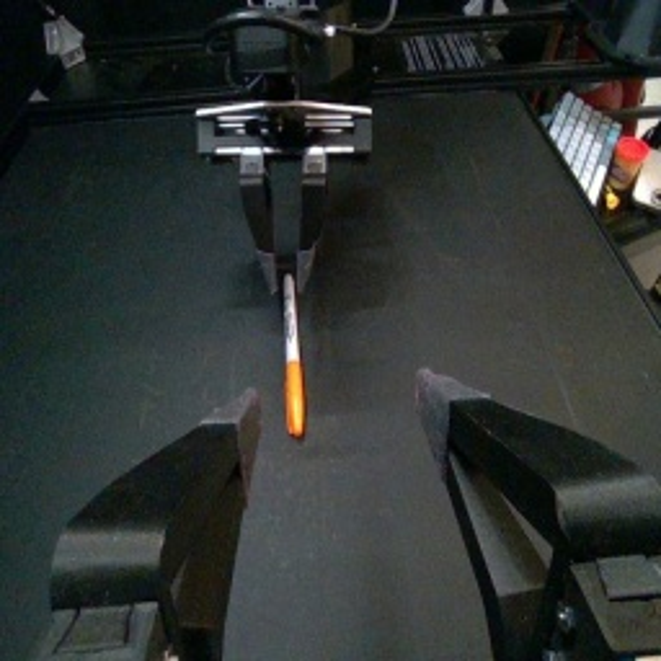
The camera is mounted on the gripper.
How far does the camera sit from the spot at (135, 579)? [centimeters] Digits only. 5.8
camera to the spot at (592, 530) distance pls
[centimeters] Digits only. 6.2
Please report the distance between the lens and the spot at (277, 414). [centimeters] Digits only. 35.7
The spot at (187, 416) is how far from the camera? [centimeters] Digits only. 35.9
